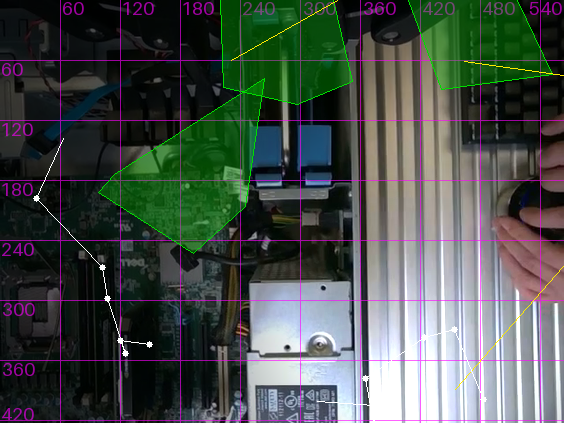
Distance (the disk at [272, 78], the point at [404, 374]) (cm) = 34.2
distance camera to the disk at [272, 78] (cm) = 23.0
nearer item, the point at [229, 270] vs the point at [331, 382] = point at [331, 382]
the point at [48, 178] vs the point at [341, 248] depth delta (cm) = 13.1
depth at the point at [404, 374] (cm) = 38.3
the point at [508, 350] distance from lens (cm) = 37.9
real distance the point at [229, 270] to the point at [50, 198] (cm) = 22.8
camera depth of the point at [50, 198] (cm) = 36.6
